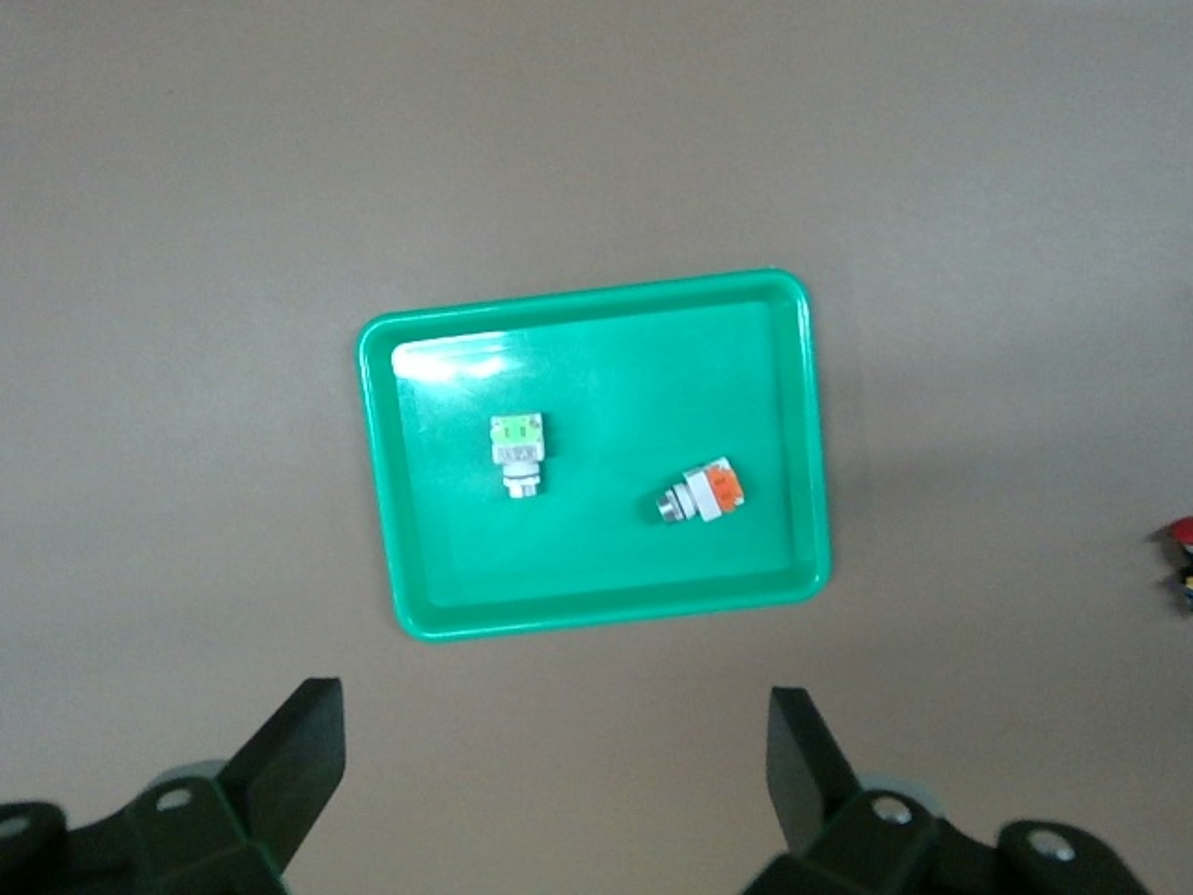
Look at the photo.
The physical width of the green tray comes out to 0.338 meters.
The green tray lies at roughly 0.561 meters from the camera.
